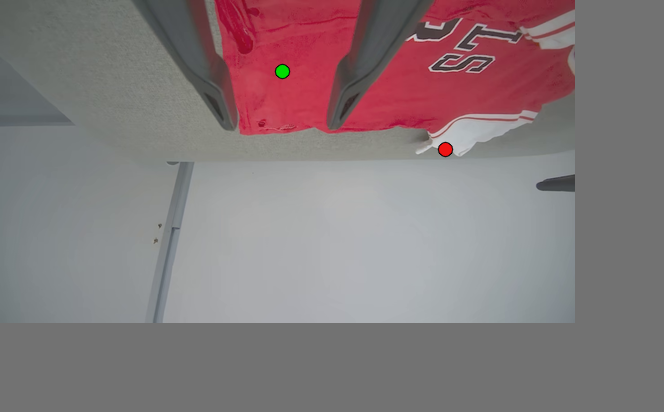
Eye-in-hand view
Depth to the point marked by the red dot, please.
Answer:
Around 17.4 inches.
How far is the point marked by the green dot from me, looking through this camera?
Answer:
Around 9.7 inches.
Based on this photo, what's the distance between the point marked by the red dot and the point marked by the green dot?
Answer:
Around 15.2 inches.
